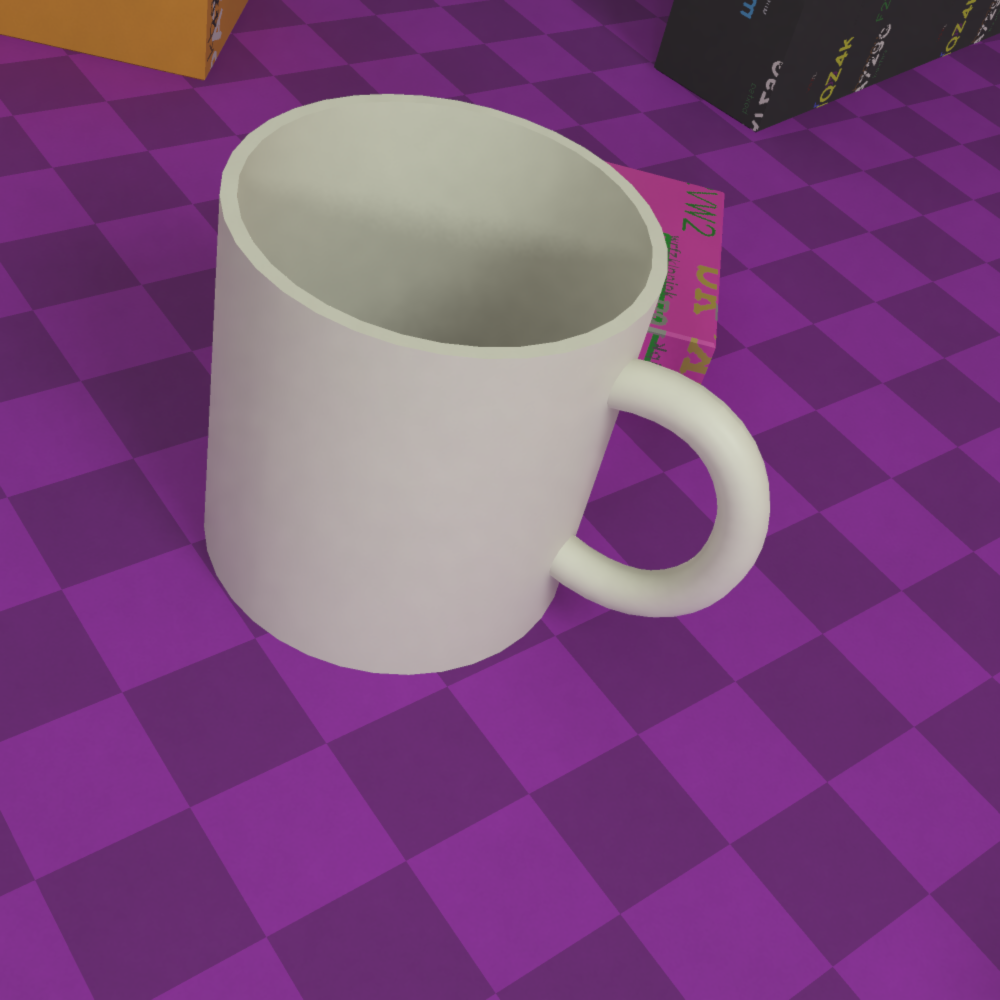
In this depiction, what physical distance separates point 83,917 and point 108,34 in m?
0.298

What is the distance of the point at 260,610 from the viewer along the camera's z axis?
0.885ft

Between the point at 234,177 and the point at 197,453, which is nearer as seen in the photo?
the point at 234,177

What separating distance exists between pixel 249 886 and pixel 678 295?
190 millimetres

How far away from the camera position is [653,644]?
291 millimetres

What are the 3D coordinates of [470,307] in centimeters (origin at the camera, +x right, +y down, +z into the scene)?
(-0.7, -4.5, 30.0)

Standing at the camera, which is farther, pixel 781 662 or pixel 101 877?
pixel 781 662

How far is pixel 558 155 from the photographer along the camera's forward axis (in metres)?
0.266

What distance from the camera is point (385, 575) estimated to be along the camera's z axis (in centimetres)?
24.8

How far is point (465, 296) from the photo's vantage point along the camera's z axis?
29.8 cm

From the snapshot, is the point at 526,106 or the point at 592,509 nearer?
the point at 592,509

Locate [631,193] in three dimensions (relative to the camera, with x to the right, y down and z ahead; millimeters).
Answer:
(26, -61, 256)

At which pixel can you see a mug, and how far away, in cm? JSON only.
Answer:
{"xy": [423, 443], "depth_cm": 22.3}

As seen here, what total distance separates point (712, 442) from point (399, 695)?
0.086 meters

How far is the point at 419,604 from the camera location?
255 millimetres

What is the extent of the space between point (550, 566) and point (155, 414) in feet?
0.354

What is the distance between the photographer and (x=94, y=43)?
0.416 metres

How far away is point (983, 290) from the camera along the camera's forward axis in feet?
1.398
